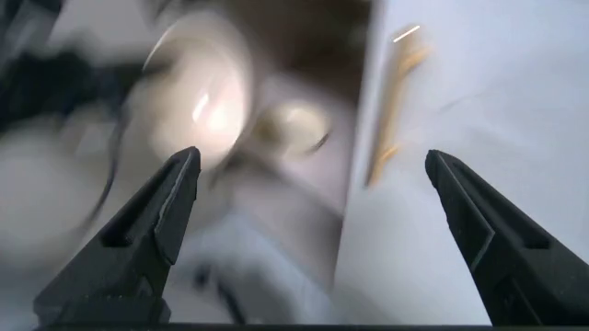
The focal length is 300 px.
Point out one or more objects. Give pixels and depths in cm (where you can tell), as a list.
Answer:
- gold handle (391,119): 24.5 cm
- bowl (207,92)

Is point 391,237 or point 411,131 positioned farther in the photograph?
point 391,237

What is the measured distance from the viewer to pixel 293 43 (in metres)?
0.69

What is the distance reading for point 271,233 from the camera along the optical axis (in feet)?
2.49

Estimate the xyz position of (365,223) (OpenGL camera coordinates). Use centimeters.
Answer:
(8.9, -7.3, -37.0)

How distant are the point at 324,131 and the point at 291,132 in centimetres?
6.5

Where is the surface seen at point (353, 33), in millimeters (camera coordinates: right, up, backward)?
(162, 354, -807)

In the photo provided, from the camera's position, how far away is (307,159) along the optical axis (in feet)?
1.79

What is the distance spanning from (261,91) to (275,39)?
0.12m

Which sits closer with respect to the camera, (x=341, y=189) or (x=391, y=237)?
(x=391, y=237)

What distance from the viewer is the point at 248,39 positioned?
60.6 centimetres

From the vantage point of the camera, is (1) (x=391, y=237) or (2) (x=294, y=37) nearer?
(1) (x=391, y=237)

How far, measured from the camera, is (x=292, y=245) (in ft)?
2.40

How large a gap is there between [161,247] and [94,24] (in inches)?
19.40

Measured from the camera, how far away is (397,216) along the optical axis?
1.081 ft

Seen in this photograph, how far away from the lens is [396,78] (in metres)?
0.24

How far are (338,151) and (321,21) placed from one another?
357mm

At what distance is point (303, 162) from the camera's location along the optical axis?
0.54m
